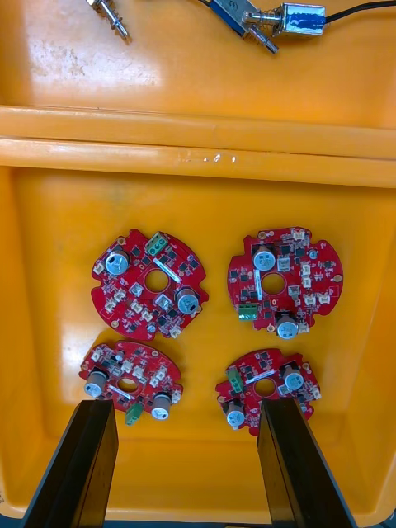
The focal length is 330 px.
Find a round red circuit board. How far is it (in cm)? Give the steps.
Location: (242, 380)
Edge pixels: (220, 405), (312, 374)
Apparent size = sqrt((312 - 220)^2 + (405 - 374)^2) = 97 px
Physical size ≈ 9.0 cm
Distance = focal length * physical size / apparent size = 330 * 9.0 / 97 = 30.6 cm
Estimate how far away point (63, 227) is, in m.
0.254
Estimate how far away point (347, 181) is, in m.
0.181
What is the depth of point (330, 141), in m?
0.174
